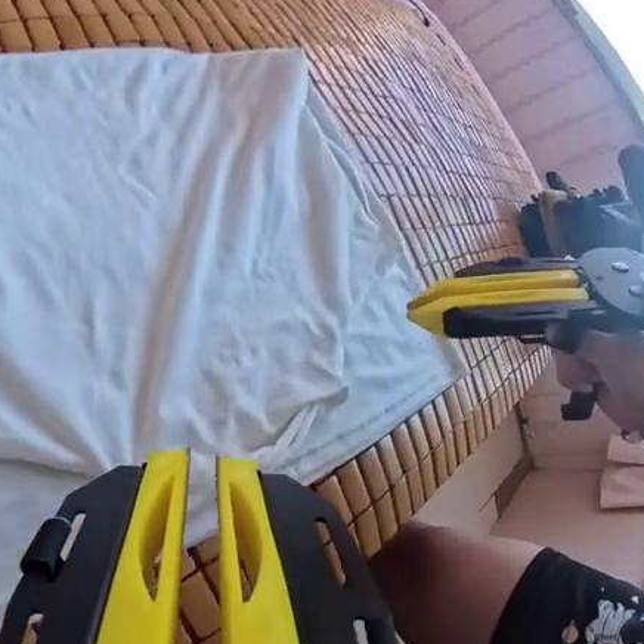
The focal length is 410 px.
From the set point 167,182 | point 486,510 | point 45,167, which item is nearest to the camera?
point 45,167

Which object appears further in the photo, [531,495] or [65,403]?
[531,495]

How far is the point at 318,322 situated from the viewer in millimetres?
315

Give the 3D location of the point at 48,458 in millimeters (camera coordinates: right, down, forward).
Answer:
(-132, 61, 163)

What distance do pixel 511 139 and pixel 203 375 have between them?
3.471ft

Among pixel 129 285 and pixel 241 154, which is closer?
pixel 129 285

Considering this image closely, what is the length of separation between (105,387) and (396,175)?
0.402 m

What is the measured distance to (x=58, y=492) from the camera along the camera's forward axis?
0.161m

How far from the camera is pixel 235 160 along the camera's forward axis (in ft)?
1.043

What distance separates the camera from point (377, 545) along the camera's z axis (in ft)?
0.958

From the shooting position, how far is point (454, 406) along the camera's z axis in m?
0.415

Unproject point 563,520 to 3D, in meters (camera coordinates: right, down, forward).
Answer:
(0.988, 0.669, 1.393)

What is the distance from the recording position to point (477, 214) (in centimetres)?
62.1

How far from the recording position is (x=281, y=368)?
279 millimetres

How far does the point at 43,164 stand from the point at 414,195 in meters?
0.389

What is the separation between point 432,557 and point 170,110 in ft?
1.575

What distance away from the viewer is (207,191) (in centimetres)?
28.9

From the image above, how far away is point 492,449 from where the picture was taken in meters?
1.602

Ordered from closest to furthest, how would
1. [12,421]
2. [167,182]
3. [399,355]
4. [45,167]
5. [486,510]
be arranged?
[12,421] → [45,167] → [167,182] → [399,355] → [486,510]

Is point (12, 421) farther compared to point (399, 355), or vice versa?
point (399, 355)

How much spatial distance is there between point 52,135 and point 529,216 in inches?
29.84

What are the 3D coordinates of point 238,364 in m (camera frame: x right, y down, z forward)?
(-0.052, 0.025, 0.258)

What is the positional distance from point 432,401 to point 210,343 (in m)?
0.228
